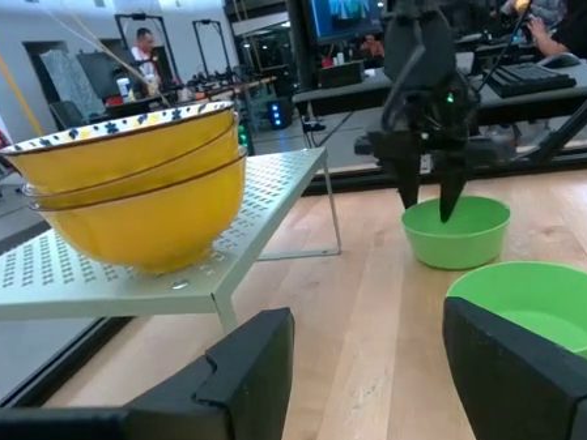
Question: Quick sanity check: is the plain green mini bowl at (561,302) closer than 20 centimetres to the end effector tips? (Y/N)
Answer: N.

Question: How much further along its pointing direction must the tool tip go to reach the level of the top green bowl at (459,243)?
Answer: 31.0 centimetres or so.

Question: In end-effector terms, how much left/right and up/down until the tool tip points at the patterned bowl at (76,158)?
Answer: Correction is 11.8 centimetres left and 2.6 centimetres up.

Question: Could you estimate how far the patterned bowl at (76,158) is from the camera?
Answer: About 18.2 centimetres from the camera.

Question: Is the top green bowl at (459,243) right of the gripper or left of it?
Answer: My answer: right.

